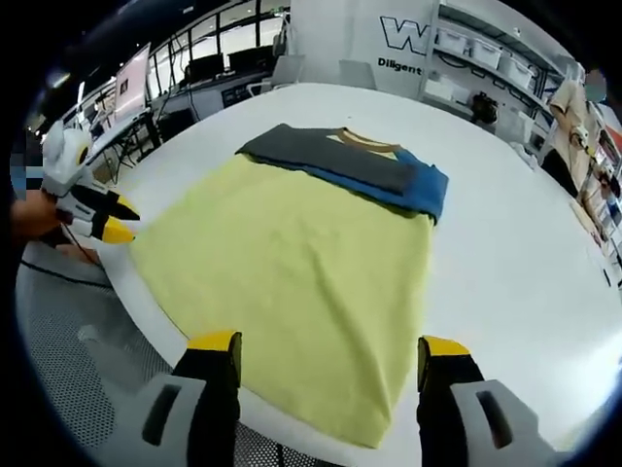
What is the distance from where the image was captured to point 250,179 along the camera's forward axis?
275mm

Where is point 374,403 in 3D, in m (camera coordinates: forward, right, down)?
(0.116, 0.039, 0.121)

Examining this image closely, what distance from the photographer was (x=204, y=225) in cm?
22.1

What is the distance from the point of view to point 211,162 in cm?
31.7

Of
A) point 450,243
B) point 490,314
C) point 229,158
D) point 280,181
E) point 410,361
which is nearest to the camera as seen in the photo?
point 410,361

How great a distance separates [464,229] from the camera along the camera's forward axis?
231 millimetres

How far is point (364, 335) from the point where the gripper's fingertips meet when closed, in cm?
3.6

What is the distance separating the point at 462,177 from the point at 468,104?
7.116 feet

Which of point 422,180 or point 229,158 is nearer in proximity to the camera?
point 422,180

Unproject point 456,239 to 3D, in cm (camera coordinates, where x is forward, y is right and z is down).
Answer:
(21.9, 16.7, -0.4)

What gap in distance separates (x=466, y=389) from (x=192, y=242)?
26.6 centimetres

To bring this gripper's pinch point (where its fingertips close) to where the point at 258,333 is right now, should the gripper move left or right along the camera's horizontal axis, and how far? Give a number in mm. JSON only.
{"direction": "left", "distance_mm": 65}

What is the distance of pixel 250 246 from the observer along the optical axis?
204 mm

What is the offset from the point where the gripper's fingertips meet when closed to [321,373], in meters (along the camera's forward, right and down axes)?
(0.007, -0.013, 0.044)

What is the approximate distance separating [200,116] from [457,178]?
252.3 centimetres

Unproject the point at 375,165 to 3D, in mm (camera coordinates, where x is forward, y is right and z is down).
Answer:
(295, 81, -120)

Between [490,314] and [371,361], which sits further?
[490,314]

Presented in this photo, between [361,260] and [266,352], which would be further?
[361,260]

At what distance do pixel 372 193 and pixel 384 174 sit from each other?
5.2cm

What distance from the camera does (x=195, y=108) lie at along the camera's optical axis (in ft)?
5.274

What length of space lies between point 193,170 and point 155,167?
0.537 ft

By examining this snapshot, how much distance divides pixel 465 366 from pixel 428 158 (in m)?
0.390

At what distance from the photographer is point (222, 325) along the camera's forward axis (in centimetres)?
15.3

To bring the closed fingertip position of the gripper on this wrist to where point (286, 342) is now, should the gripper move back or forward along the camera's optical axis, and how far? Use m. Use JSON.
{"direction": "forward", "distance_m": 0.021}

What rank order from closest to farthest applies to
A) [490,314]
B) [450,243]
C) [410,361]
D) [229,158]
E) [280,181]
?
[410,361], [490,314], [450,243], [280,181], [229,158]

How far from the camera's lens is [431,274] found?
0.189 meters

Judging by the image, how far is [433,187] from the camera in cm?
26.4
